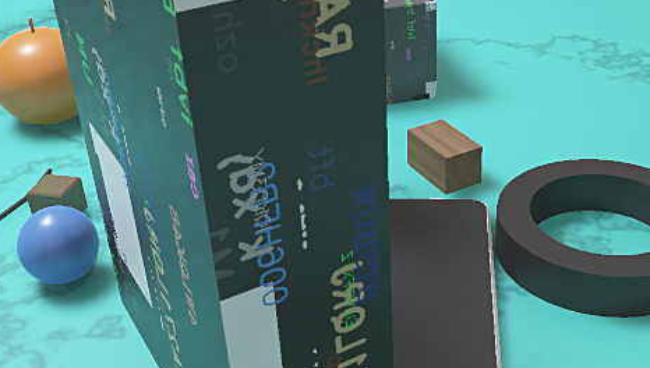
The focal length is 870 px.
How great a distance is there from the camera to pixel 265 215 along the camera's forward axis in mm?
251

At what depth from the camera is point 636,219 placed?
47.0 cm

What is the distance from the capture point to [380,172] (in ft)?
0.87

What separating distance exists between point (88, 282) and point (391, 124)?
0.757 feet

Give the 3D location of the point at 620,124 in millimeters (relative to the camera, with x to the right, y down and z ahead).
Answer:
(196, -39, 566)

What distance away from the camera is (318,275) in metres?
0.27

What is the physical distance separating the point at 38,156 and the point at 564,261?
34.9cm

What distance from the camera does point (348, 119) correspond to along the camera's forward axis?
0.25 meters

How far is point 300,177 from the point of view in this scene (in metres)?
0.25

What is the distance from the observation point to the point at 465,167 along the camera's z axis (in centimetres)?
50.3

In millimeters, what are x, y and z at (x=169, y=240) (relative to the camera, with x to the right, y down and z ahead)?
(-52, 19, 294)

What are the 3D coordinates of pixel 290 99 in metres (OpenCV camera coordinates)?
(-0.009, -0.023, 0.238)

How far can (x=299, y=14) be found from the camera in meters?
0.23

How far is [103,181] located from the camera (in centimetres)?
37.7
